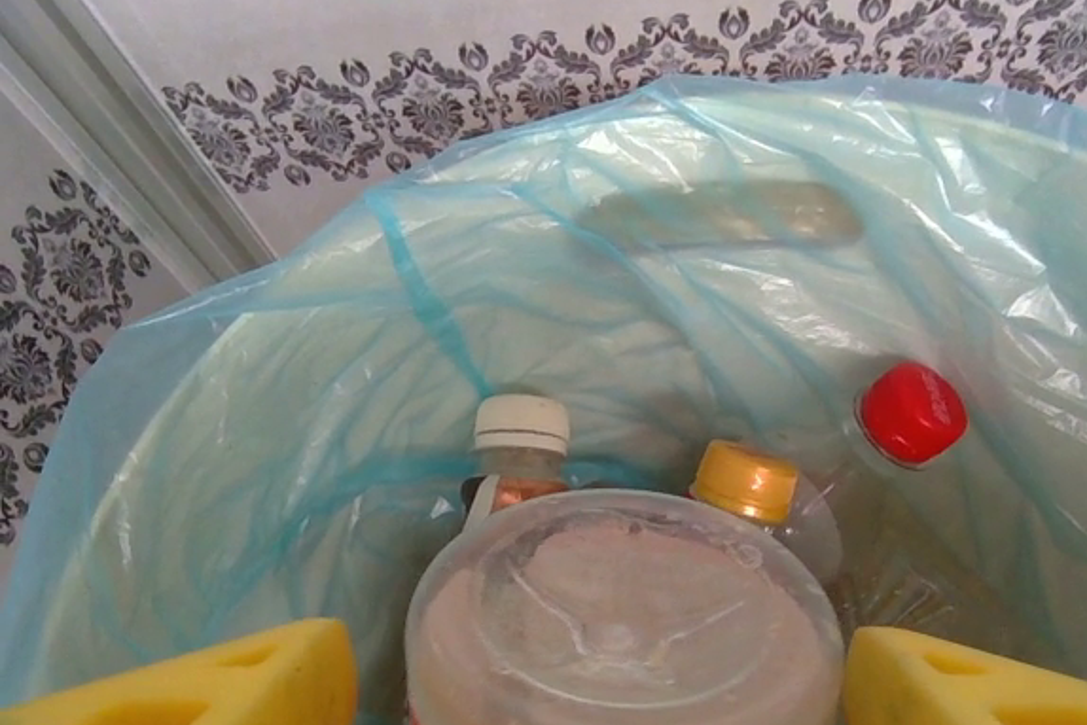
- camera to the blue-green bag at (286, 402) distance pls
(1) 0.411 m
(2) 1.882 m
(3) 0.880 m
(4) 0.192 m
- 4
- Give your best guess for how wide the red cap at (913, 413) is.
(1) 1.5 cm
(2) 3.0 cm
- 2
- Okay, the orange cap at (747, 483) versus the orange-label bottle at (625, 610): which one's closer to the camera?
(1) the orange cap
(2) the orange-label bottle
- 2
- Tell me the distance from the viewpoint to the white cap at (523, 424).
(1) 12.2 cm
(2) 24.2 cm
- 2
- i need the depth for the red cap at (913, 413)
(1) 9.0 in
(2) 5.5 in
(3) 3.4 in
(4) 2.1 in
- 1
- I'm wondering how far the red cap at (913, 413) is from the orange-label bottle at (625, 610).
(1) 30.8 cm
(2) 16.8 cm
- 2
